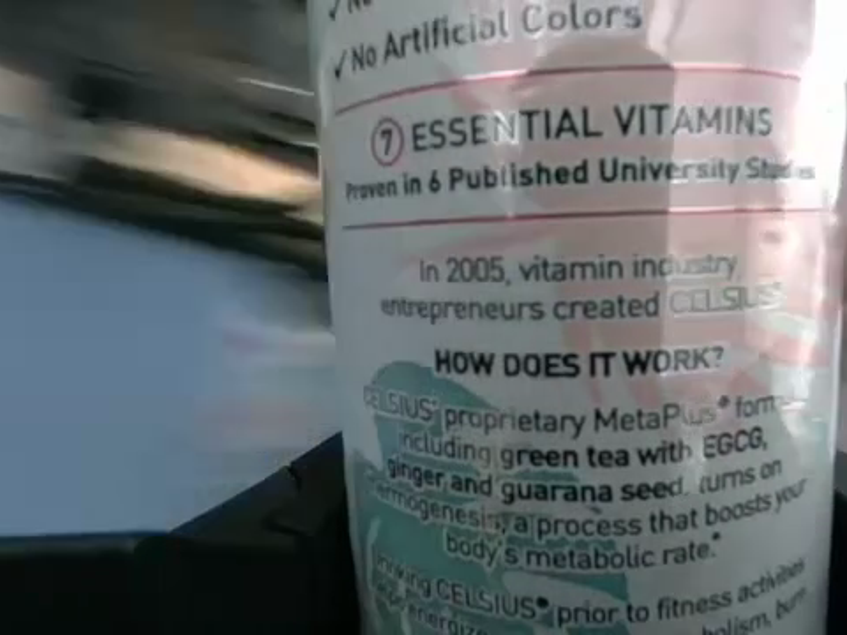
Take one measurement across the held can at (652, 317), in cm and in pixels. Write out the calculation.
Real size: about 5.7 cm
Opposite edges: (332, 317), (840, 317)
Size in pixels = 840 - 332 = 508 px
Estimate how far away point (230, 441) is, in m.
0.42
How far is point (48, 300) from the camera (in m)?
0.42
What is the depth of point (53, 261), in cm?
44.2
